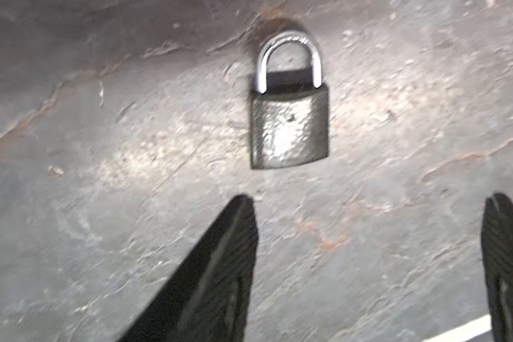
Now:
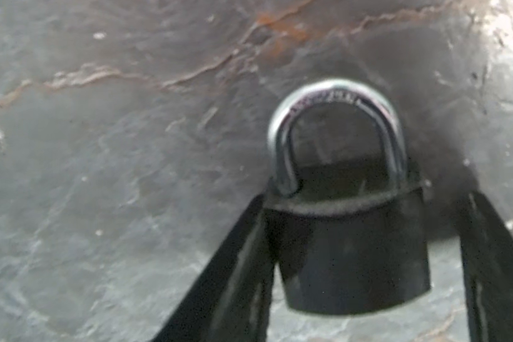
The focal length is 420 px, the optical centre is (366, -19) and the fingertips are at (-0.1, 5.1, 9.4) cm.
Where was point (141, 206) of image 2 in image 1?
[183, 133]
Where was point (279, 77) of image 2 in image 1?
[267, 38]
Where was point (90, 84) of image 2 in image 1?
[165, 54]
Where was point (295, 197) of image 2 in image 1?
[266, 93]
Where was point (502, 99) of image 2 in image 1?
[374, 43]
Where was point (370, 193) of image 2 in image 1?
[304, 91]
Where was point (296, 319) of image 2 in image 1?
[270, 200]
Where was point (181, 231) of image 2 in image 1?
[206, 148]
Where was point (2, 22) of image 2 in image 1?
[121, 21]
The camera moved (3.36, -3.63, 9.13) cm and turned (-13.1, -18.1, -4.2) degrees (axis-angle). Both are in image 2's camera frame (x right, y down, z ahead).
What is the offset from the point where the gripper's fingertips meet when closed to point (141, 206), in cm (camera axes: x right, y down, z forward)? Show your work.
Match in image 1: (183, 133)
Lens distortion: small
Without the rotation = (183, 133) rotated by (13.1, 18.1, 4.2) degrees = (325, 16)
Parallax in y = 16 - 206 = -190 px
Pixels from centre = 16 - (-19) = 35 px
Depth = (focal length × move down - pixels from centre × move ahead) / parallax = (420 × (-3.63) - 35 × 9.13) / (-190) = (-1524.6 - 319.55) / (-190) = -1844.15 / (-190) = 9.7 cm
Right of the camera ≈ -5.2 cm
Down from the camera ≈ 4.9 cm
From the fingertips = (right, down, depth) - fingertips = (-5.2, 4.9, 9.7) - (-0.1, 5.1, 9.4) = (-5.1, -0.2, 0.3) cm
Would the fingertips close on that exact spot? no
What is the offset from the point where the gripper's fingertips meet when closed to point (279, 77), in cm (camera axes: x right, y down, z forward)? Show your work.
Match in image 1: (267, 38)
Lens distortion: small
Without the rotation = (267, 38) rotated by (13.1, 18.1, 4.2) degrees = (402, -62)
Parallax in y = -62 - 77 = -139 px
Pixels from centre = -62 - (-19) = -43 px
Depth = (focal length × move down - pixels from centre × move ahead) / parallax = (420 × (-3.63) - (-43) × 9.13) / (-139) = (-1524.6 - (-392.59)) / (-139) = -1132.01 / (-139) = 8.1 cm
Right of the camera = (x - centre x) × depth / focal length = (279 - 366) × 8.1 / 420 = -1.7 cm
Down from the camera = (y - centre y) × depth / focal length = (77 - (-19)) × 8.1 / 420 = 1.9 cm
From the fingertips = (right, down, depth) - fingertips = (-1.7, 1.9, 8.1) - (-0.1, 5.1, 9.4) = (-1.6, -3.2, -1.3) cm
Would the fingertips close on that exact spot? no
